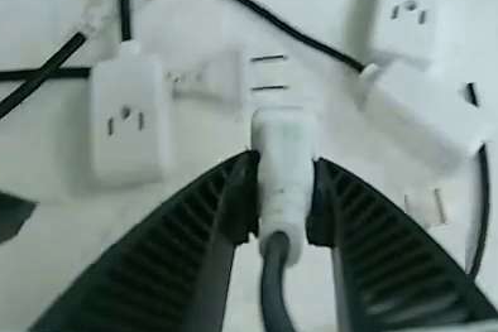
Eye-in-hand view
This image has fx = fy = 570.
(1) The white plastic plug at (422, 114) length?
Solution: approx. 5.6 centimeters
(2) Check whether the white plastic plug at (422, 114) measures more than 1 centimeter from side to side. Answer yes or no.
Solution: yes
